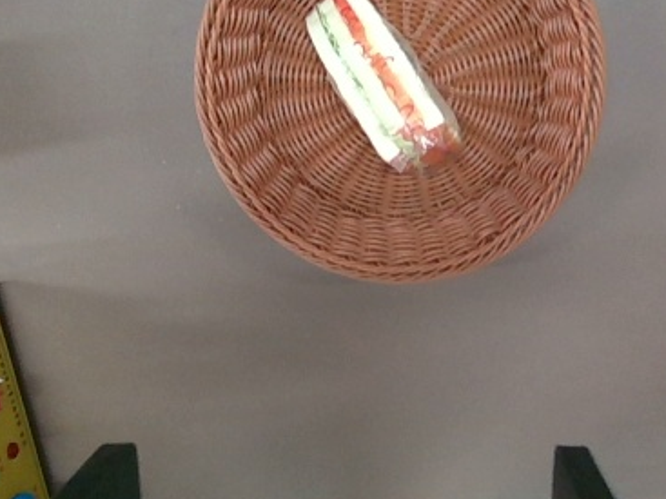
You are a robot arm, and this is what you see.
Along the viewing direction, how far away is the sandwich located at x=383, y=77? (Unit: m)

0.454

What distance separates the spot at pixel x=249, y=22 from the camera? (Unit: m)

0.522

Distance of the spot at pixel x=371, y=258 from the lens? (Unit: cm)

54.9

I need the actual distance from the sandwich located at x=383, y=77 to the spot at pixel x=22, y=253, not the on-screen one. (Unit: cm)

36.5

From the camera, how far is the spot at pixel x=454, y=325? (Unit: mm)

612

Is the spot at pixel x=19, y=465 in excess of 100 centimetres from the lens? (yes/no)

no

